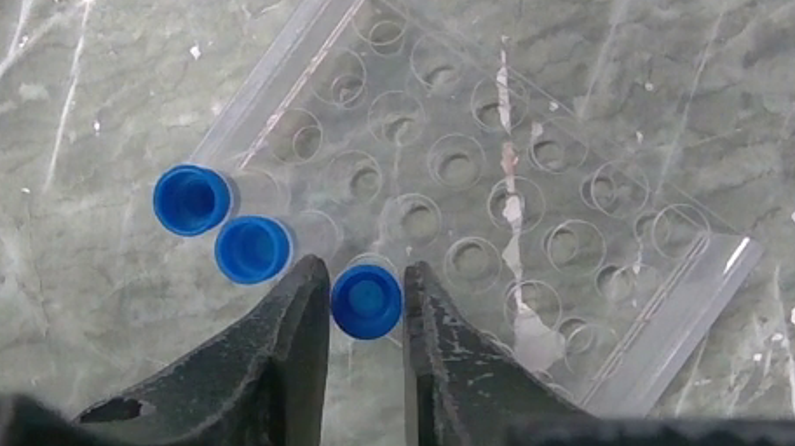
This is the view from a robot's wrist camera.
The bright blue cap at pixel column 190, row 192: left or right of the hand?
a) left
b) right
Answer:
a) left
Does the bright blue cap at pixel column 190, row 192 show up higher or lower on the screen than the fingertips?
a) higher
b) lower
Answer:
a) higher
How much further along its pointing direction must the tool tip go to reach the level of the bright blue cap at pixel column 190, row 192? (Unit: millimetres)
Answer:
8 mm
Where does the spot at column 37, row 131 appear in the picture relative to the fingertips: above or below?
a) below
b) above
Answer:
b) above
